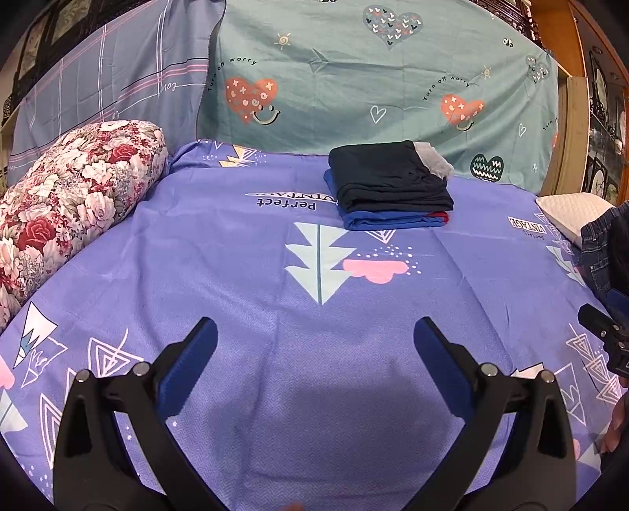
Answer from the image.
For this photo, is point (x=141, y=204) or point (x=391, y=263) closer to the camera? point (x=391, y=263)
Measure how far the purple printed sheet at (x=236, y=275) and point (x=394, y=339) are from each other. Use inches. 7.7
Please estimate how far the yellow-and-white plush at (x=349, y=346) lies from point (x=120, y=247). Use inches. Not in frame
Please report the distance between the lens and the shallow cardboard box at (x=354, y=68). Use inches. Shallow cardboard box not found
